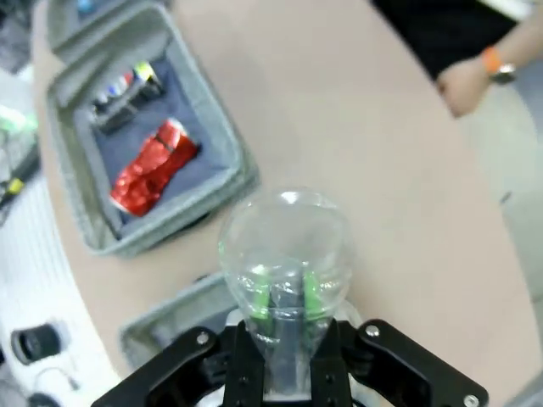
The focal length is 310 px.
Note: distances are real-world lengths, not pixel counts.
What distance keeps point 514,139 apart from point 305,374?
5.392 feet

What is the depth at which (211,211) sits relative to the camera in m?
0.383

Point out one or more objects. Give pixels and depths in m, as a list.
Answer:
- cup [288, 227]: 0.102 m

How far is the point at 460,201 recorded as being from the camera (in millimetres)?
355

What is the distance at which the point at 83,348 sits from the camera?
0.534 meters

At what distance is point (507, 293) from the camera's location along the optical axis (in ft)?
1.083

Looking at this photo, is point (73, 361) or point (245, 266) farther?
point (73, 361)

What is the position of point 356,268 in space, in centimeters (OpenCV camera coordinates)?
(10.5, 7.0, 36.1)

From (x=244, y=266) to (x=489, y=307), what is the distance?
15.88 inches

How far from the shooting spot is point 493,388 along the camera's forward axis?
0.314 m

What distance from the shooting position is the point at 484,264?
1.118 ft

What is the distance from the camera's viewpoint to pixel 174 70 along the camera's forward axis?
413 millimetres

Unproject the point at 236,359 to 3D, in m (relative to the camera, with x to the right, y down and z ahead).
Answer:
(-0.010, 0.047, 0.091)

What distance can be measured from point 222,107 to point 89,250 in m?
0.253

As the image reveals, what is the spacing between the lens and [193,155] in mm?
389

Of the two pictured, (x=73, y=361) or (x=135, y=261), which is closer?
(x=135, y=261)

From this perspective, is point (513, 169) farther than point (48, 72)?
Yes

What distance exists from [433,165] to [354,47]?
0.666ft
